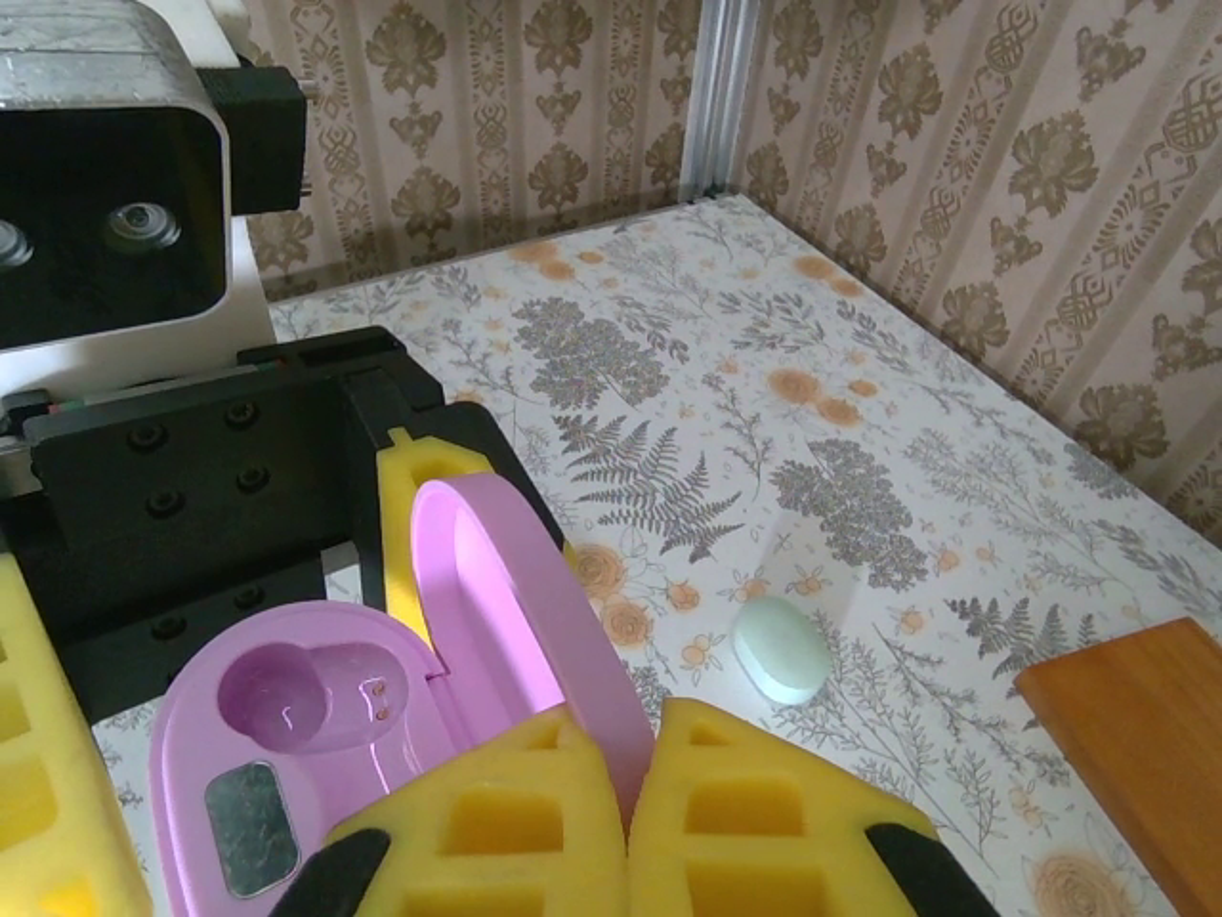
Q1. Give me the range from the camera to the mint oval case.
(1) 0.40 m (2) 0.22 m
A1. 1

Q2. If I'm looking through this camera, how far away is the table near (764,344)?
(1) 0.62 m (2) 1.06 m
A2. 1

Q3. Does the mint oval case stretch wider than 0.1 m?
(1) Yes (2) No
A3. 2

